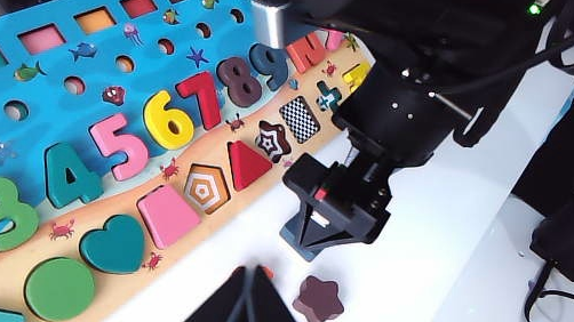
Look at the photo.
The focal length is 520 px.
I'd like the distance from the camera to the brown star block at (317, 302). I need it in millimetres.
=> about 362 mm
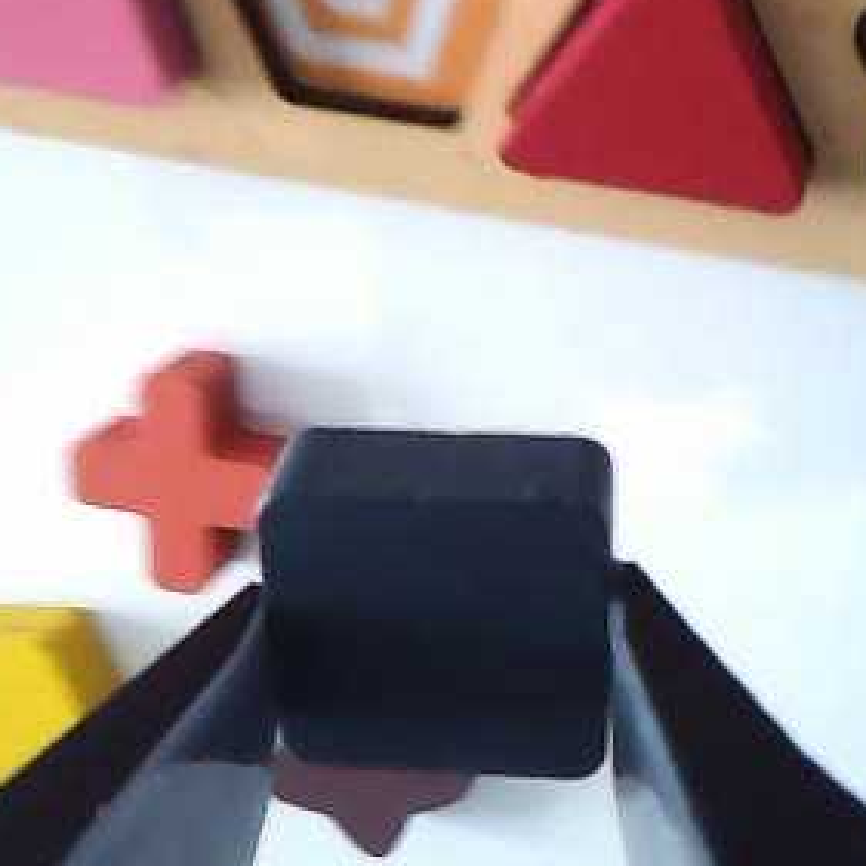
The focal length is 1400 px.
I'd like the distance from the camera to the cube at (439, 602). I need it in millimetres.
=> about 119 mm
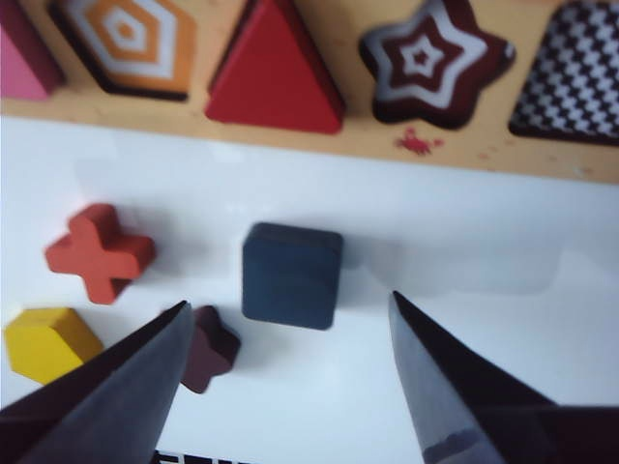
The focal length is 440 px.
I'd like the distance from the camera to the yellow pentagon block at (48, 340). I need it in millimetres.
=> about 174 mm
